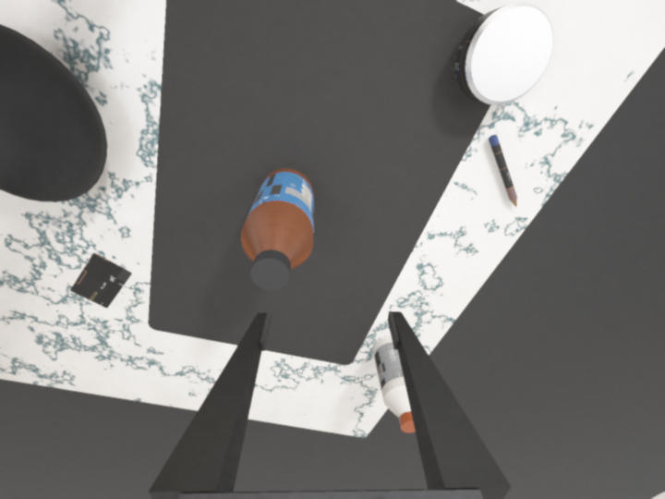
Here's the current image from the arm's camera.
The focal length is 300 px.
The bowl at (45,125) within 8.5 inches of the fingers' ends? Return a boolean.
False
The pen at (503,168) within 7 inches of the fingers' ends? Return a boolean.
False
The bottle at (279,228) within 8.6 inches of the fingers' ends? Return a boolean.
True
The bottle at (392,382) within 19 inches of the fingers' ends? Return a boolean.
True
